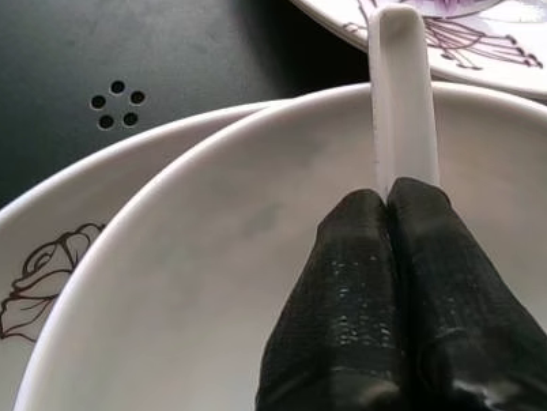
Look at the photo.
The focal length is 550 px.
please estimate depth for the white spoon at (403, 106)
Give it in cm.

10.8 centimeters

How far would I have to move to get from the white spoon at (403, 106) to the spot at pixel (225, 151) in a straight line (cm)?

3.7 centimeters

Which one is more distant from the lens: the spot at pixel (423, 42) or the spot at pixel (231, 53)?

the spot at pixel (231, 53)

